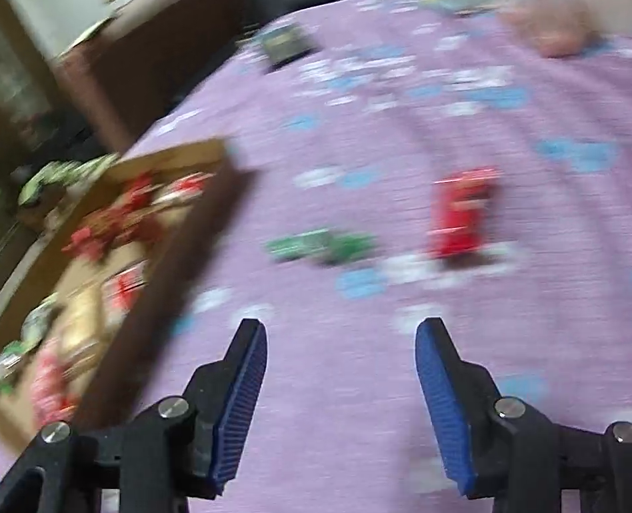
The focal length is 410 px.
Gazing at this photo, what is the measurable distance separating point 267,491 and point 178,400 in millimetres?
123

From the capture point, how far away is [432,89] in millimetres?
327

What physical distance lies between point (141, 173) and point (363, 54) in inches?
11.33

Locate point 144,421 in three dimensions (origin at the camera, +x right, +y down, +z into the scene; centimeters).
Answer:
(-3.5, 3.4, 7.4)

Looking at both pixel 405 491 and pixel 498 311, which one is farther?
pixel 498 311

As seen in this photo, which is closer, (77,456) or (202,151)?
(77,456)

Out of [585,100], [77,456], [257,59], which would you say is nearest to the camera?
[77,456]

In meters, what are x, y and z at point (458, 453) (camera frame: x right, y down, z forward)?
(0.028, 0.040, 0.072)

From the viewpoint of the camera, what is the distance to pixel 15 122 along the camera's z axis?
2.459 m

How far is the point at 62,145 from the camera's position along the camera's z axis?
6.393 ft

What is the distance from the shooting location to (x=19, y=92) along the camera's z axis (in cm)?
243.0

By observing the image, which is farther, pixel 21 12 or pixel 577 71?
pixel 21 12

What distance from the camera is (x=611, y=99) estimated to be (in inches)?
9.05

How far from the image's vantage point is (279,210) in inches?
12.03

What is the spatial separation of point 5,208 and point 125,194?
119.37 inches

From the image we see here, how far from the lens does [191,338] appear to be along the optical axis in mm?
257

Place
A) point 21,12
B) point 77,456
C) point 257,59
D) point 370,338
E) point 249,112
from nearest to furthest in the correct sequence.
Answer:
1. point 77,456
2. point 370,338
3. point 249,112
4. point 257,59
5. point 21,12

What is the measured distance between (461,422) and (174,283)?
248mm

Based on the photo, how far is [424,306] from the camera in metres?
0.207

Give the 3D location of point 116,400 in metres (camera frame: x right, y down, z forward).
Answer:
(-0.131, 0.096, 0.236)

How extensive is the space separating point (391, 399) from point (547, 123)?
8.44 inches

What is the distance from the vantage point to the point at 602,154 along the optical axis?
20.7 cm

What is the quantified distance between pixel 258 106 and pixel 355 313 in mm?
315
